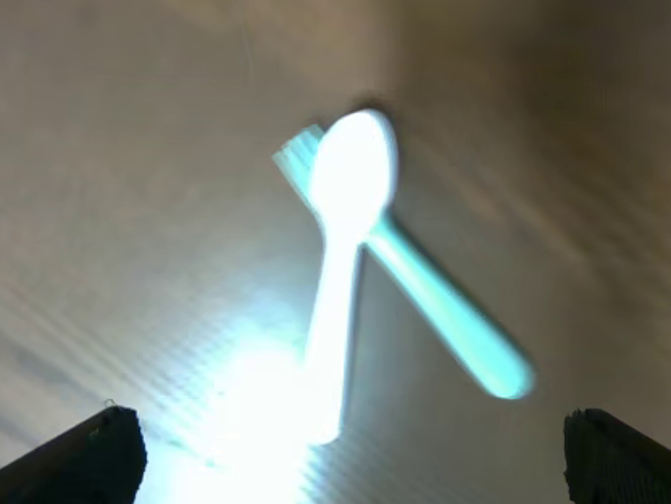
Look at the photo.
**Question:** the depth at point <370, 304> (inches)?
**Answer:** Approx. 10.0 inches.

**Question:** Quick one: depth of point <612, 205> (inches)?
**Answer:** Approx. 9.5 inches.

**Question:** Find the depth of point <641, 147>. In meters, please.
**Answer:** Approx. 0.236 meters.

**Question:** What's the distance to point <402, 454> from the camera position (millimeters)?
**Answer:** Approx. 263 millimeters.

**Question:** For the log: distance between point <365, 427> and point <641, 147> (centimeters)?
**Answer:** Approx. 18.7 centimeters.

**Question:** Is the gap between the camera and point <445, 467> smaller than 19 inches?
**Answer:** Yes.

